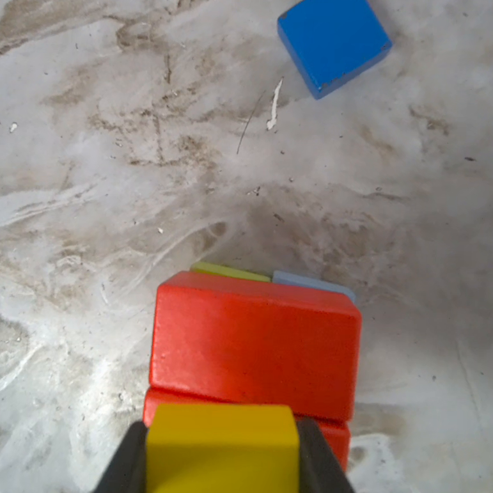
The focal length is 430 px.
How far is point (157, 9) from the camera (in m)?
0.18
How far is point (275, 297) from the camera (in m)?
0.12
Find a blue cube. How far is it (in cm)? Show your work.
Position in the image: (332, 34)
Endpoints: (293, 59), (372, 10)
Apparent span = sqrt((372 - 293)^2 + (59 - 10)^2) = 93 px
Physical span ≈ 3.1 cm
Distance = focal length * physical span / apparent span = 430 * 3.1 / 93 = 14.3 cm
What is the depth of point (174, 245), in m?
0.17
